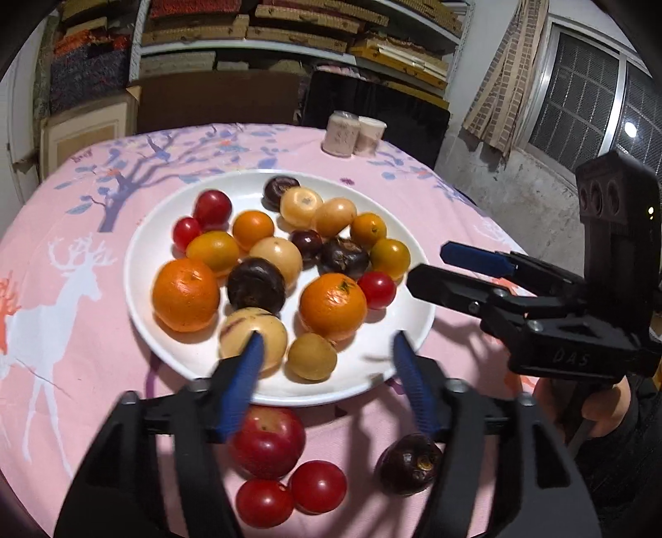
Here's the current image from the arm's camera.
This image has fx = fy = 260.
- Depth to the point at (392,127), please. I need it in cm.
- The depth is 130.7 centimetres.
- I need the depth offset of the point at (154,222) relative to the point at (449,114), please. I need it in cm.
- About -115.1 centimetres.
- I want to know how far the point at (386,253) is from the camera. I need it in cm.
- That's 21.1 centimetres.
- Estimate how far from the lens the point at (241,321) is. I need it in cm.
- About 13.2 centimetres.
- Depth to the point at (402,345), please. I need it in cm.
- 10.3 centimetres from the camera.
